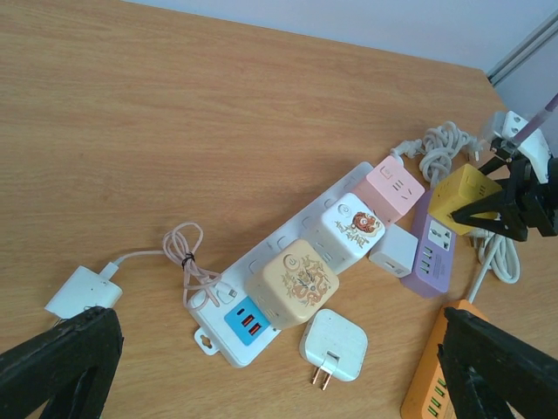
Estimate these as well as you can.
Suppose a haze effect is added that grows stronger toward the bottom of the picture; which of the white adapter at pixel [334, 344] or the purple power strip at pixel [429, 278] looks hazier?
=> the white adapter
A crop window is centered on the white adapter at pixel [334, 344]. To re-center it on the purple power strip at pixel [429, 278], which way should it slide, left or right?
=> right
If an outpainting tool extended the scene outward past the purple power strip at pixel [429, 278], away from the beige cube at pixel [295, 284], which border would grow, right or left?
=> right
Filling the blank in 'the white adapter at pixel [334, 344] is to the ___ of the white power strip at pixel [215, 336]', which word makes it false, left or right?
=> left
